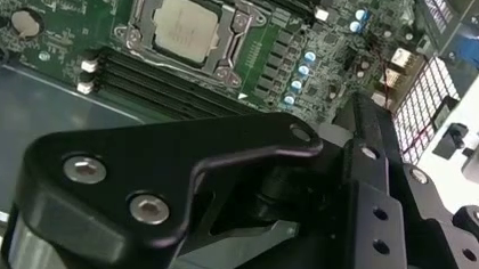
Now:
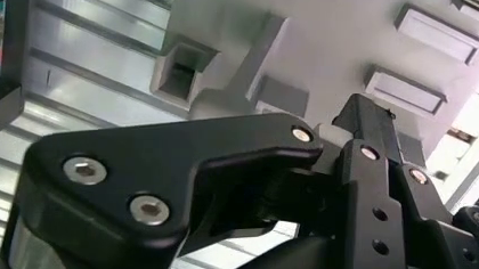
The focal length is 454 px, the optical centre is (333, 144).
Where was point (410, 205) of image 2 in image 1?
on the gripper
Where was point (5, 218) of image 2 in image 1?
out of view
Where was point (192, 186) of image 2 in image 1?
on the gripper
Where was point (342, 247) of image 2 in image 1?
on the gripper
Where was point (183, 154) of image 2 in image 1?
on the gripper
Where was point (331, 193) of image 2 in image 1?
on the gripper
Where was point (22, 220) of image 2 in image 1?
on the gripper
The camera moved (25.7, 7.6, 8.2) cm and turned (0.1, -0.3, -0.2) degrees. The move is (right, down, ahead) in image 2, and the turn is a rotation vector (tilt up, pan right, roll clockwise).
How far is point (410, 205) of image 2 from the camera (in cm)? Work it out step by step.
Match in image 1: it moves with the camera, so can't triangulate
Estimated depth ≈ 11.5 cm
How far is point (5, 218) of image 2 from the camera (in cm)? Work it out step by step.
Match in image 1: out of view, so can't triangulate
Estimated depth ≈ 42.5 cm
